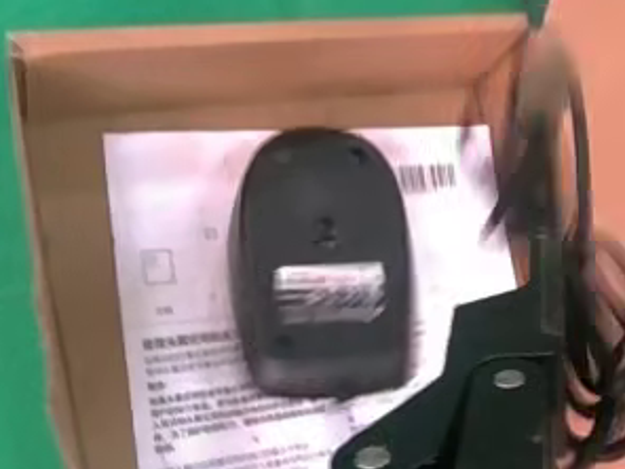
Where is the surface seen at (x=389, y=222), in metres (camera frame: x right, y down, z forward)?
(0.026, -0.004, 0.306)

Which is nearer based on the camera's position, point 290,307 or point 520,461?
point 520,461

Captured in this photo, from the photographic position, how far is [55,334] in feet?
1.03

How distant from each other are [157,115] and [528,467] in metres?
0.26

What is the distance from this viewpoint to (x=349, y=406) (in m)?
0.32

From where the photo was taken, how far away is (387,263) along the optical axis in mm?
303

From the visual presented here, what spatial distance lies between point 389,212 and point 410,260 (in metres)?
0.02

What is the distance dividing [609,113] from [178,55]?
145 mm

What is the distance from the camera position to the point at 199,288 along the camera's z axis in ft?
1.06

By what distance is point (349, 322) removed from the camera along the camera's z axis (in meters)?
0.30

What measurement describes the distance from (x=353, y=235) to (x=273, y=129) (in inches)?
2.39

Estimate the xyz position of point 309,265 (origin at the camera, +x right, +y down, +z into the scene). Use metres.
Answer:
(0.000, 0.010, 0.300)

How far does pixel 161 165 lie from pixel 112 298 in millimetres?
47

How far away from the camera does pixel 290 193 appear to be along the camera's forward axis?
1.000 ft

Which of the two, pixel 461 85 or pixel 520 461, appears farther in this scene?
pixel 461 85

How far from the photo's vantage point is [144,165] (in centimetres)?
33.1

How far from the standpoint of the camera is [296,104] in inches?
13.58

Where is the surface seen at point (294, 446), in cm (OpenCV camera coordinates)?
(-0.5, 7.0, 31.3)

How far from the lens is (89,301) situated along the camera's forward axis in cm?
31.8

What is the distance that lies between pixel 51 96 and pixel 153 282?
65 millimetres
